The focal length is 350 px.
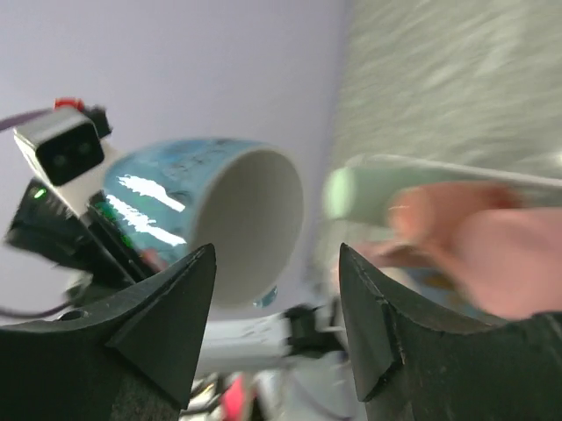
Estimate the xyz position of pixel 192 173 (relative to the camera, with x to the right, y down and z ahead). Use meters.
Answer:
(-0.040, -0.015, 0.145)

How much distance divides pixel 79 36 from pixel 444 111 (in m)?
0.714

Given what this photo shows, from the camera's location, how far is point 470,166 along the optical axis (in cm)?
43.6

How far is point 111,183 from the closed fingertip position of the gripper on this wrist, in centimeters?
10.6

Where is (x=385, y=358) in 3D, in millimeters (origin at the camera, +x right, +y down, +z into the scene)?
(21, 32, 74)

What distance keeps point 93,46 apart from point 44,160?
61.6 centimetres

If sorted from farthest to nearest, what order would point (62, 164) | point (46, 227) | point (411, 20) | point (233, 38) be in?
point (233, 38), point (411, 20), point (46, 227), point (62, 164)

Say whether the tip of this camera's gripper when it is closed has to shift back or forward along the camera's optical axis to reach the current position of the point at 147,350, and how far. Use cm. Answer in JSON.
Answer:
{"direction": "back", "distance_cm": 7.0}

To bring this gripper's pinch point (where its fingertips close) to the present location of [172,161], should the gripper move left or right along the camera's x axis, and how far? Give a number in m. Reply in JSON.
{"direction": "left", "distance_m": 0.047}

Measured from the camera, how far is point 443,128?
489mm

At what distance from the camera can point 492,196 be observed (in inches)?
12.22

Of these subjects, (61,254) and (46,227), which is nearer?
(46,227)

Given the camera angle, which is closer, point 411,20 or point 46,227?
point 46,227

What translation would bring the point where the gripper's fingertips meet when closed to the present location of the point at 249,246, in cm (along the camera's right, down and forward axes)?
(-1.8, 0.5, 6.1)

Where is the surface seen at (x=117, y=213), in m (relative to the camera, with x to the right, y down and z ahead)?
(-0.091, 0.003, 0.183)

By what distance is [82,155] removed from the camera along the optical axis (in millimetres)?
247

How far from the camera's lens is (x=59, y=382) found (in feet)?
0.178

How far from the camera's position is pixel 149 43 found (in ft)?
2.405

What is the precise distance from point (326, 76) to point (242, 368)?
0.678m

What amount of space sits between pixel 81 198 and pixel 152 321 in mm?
209

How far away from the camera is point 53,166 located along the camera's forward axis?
234mm

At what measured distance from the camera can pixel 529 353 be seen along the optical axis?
35 millimetres

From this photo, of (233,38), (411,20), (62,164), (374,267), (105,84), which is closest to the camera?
(374,267)

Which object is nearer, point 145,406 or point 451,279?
point 145,406

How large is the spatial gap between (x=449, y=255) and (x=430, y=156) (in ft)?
0.817

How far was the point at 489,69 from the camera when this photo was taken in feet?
1.380

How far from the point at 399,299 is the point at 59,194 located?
0.255 m
